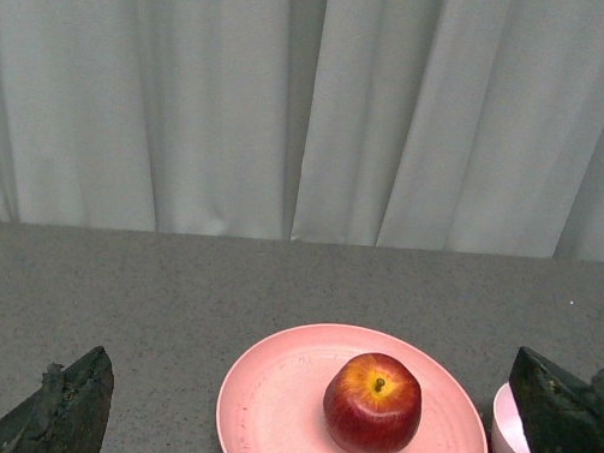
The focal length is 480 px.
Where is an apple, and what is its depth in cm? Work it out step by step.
Location: (374, 399)
Opposite edges: (336, 443), (408, 371)
Size in pixels = √((408 - 336)² + (443 - 371)²) = 102 px
Actual size ≈ 8.2 cm
Distance from the camera = focal length × actual size / size in pixels = 480 × 8.2 / 102 = 38.6 cm
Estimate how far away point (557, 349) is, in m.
0.54
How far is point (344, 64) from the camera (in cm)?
56.5
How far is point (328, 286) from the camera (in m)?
0.61
